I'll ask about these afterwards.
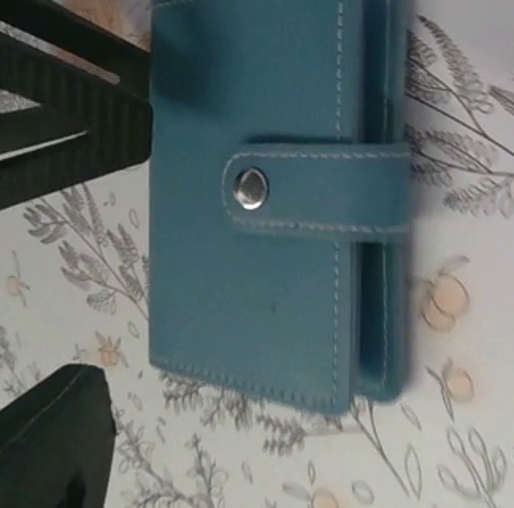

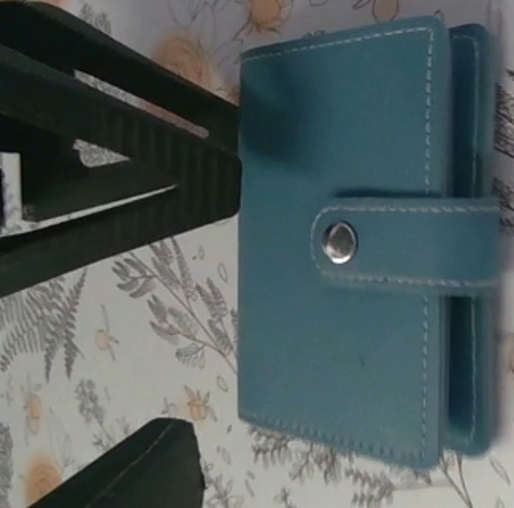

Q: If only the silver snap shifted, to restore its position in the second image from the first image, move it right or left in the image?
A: right
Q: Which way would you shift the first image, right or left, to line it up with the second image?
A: right
